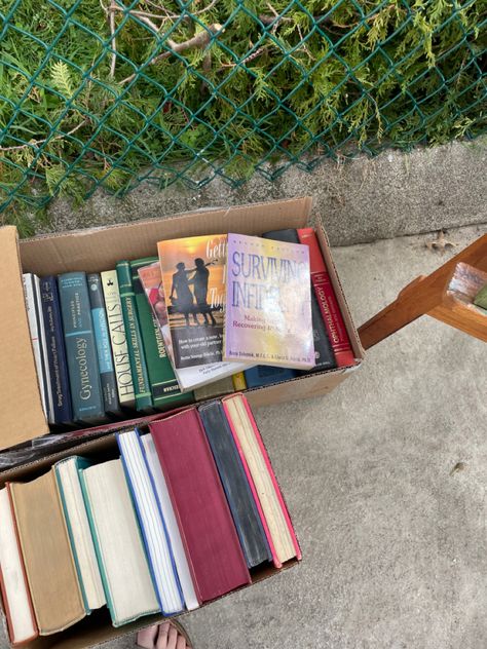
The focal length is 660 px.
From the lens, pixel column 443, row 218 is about 1525 millimeters away.
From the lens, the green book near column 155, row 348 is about 1146 millimeters away.
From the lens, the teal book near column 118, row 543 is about 958 millimeters away.
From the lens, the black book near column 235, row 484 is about 958 millimeters away.
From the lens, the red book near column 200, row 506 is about 936 millimeters away.
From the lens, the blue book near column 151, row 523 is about 948 millimeters away.
